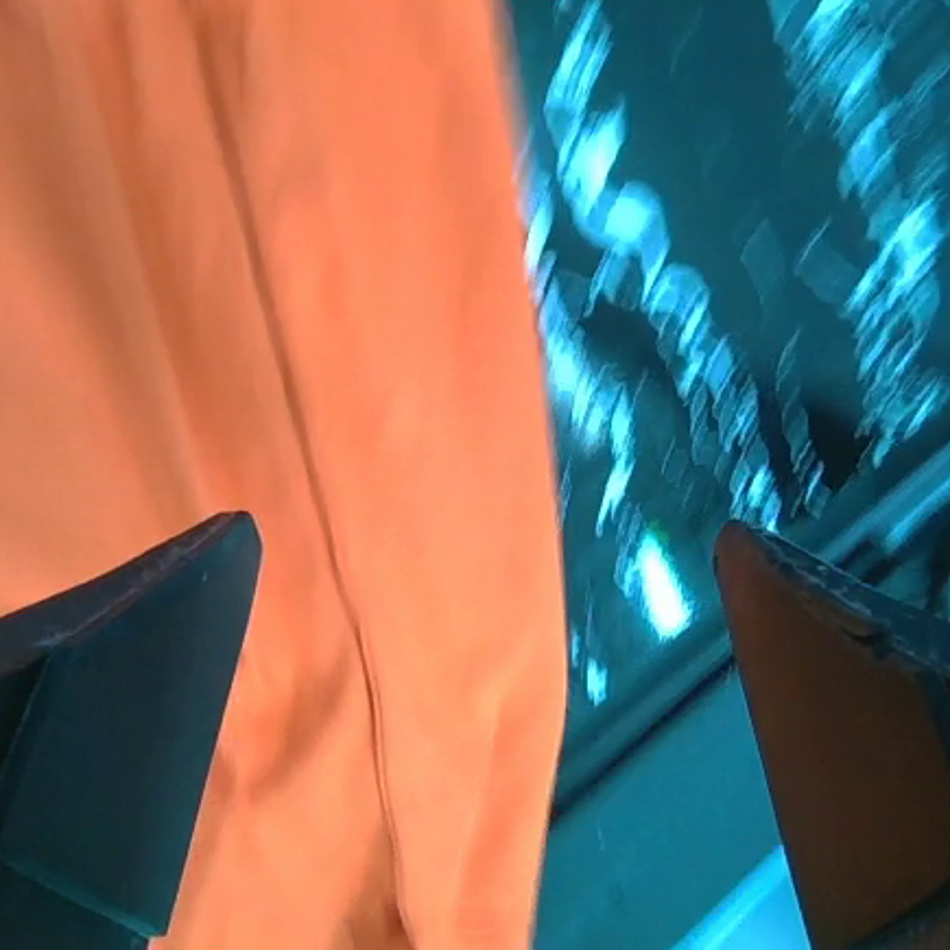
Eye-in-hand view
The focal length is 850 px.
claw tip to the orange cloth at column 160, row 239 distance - 15 centimeters.
